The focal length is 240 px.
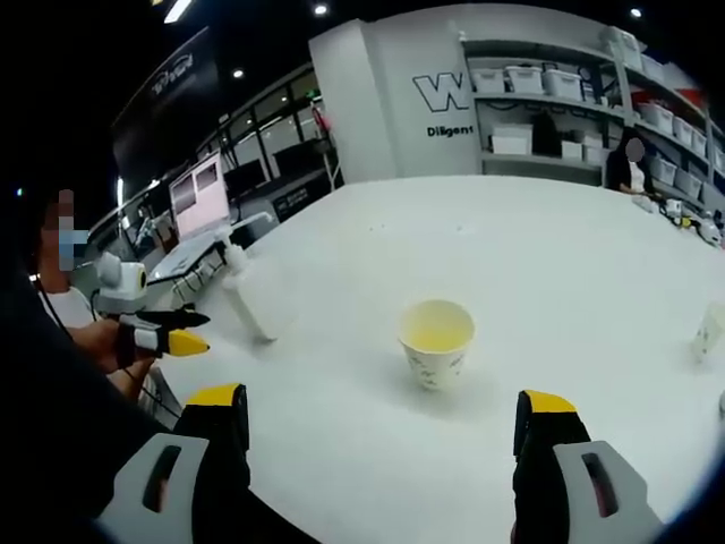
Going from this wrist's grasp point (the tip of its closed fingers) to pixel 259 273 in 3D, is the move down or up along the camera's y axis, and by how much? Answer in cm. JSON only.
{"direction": "up", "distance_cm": 6.6}

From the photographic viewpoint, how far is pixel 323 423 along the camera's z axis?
0.236m

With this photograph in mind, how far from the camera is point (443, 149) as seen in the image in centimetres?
240.4

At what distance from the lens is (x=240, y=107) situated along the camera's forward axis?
120.87 inches

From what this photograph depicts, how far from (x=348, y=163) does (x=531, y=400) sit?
304.2cm

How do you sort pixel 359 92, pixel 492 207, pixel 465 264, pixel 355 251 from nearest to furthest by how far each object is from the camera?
pixel 465 264 → pixel 355 251 → pixel 492 207 → pixel 359 92

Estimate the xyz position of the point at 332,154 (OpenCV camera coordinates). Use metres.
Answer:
(-0.506, -1.565, 2.654)

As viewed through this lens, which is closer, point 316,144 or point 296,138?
point 316,144

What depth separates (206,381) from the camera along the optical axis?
12.31 inches

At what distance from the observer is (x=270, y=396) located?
0.279m

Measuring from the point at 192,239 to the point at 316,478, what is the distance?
0.844 m

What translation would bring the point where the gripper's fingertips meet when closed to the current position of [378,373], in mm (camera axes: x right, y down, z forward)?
(-4, 59, 154)

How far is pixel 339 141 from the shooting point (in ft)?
8.377

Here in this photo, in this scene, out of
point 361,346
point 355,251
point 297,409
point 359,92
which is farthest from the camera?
point 359,92

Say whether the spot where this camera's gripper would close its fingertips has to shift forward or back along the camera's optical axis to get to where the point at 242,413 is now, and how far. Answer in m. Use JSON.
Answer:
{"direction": "back", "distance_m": 0.049}

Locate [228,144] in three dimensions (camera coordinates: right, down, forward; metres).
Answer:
(-2.971, -2.794, 3.660)

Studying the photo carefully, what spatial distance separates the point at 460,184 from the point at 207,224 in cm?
95.7

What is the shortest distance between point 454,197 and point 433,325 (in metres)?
0.633

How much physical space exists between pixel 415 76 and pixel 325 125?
1.228m

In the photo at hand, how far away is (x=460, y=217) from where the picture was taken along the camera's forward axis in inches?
23.79

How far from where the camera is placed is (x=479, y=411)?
206mm

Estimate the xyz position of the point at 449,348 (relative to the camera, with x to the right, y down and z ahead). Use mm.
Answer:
(81, 72, 240)

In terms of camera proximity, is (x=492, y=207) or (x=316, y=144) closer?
(x=492, y=207)

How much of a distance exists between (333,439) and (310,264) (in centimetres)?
42.0

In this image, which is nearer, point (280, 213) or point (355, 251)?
point (355, 251)

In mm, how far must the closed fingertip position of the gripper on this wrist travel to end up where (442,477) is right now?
140

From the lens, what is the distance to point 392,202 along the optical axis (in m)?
0.821
